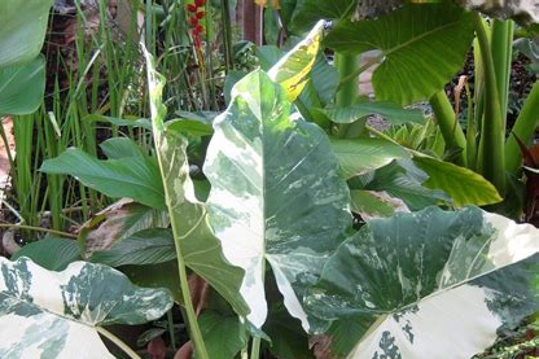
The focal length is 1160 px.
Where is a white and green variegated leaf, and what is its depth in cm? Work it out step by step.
Position in the image: (189, 206)
Edge pixels: (143, 48), (241, 315)
Span in pixels = sqrt((241 - 143)^2 + (315 - 48)^2) = 284 px
Physical span ≈ 44.7 cm
Depth = focal length * physical span / span in pixels = 1160 * 44.7 / 284 = 182.6 cm
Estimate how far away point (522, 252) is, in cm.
179.1
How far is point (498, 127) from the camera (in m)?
2.846
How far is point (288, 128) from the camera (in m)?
1.903
